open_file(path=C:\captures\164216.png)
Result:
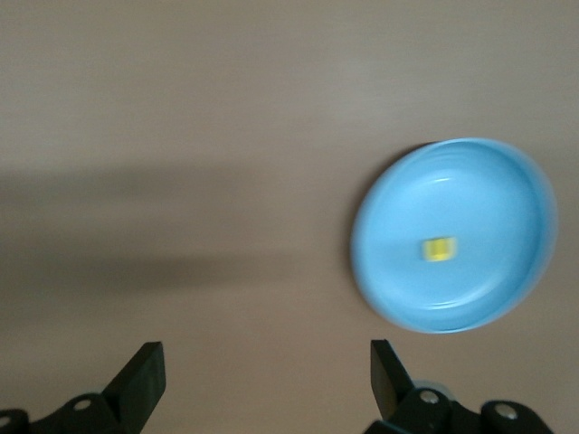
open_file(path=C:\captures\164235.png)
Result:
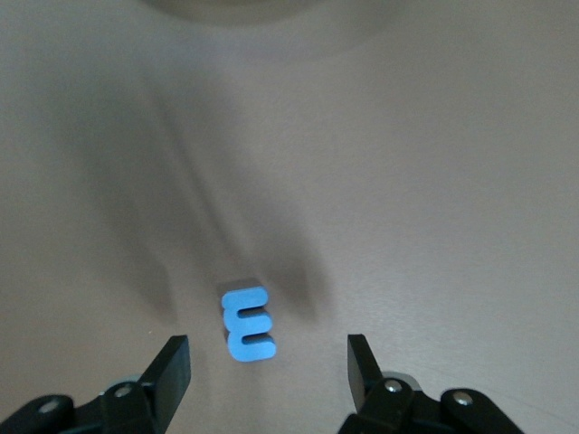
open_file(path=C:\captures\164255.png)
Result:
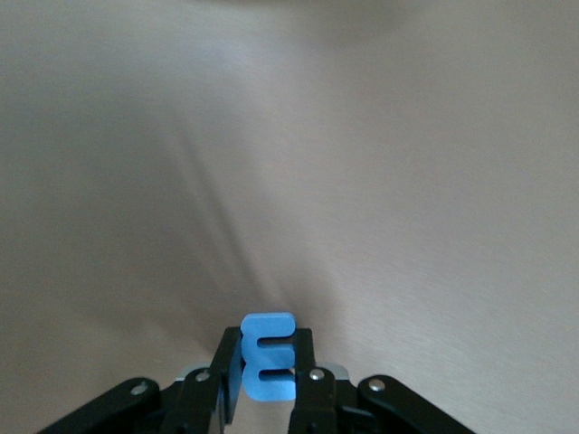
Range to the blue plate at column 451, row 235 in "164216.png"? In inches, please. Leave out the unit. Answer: 13.9
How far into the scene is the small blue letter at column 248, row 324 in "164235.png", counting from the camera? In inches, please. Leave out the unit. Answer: 7.1
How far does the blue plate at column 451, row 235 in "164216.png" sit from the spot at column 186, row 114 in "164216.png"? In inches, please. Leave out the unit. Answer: 11.1
